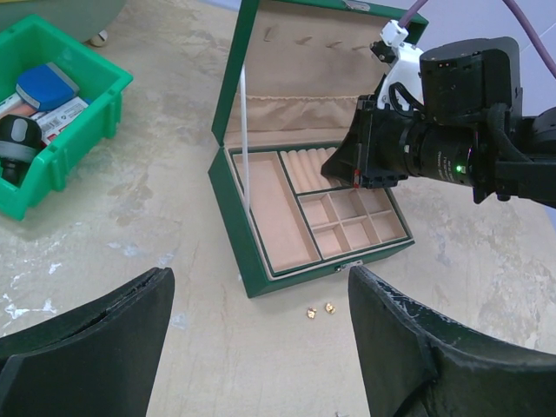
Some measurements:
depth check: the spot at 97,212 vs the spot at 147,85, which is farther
the spot at 147,85
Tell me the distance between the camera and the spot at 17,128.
14.2 in
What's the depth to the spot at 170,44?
21.9 in
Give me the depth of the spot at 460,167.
12.5 in
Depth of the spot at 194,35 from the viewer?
23.1 in
